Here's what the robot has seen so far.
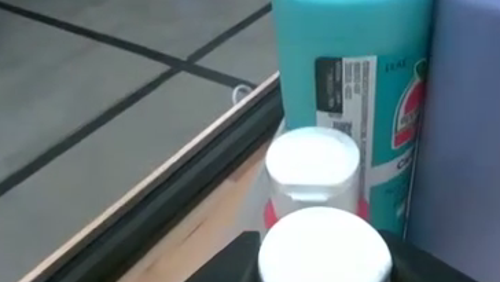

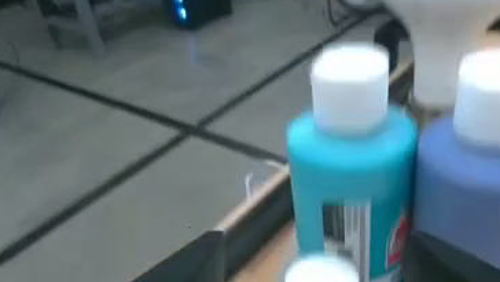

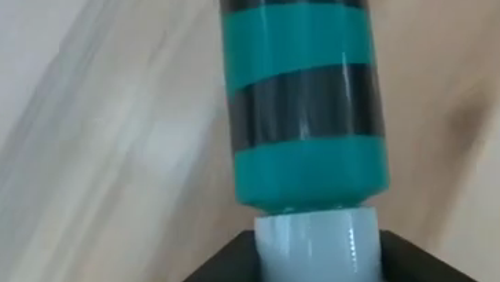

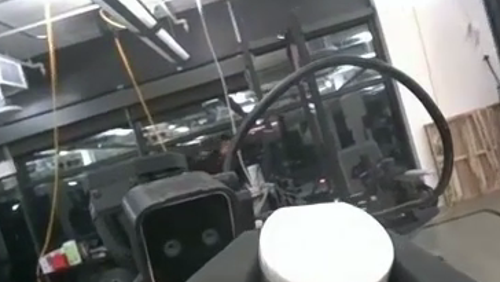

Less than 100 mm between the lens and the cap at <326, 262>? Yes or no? yes
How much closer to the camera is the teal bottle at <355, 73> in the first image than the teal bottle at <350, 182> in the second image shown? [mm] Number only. 26
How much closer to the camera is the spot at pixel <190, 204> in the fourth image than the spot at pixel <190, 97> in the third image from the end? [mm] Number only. 2340
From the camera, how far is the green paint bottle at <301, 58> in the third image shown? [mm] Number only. 86
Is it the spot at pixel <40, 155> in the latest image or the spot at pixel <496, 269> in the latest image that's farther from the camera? spot at pixel <40, 155> in the latest image
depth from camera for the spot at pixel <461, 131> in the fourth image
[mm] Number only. 4451
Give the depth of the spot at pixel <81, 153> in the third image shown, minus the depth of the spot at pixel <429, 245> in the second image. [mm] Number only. 45
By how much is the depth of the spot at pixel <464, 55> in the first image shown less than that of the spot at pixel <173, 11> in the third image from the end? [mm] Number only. 3415
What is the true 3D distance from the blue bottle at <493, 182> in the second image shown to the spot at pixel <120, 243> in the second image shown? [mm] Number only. 1619
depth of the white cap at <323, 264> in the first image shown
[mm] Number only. 87
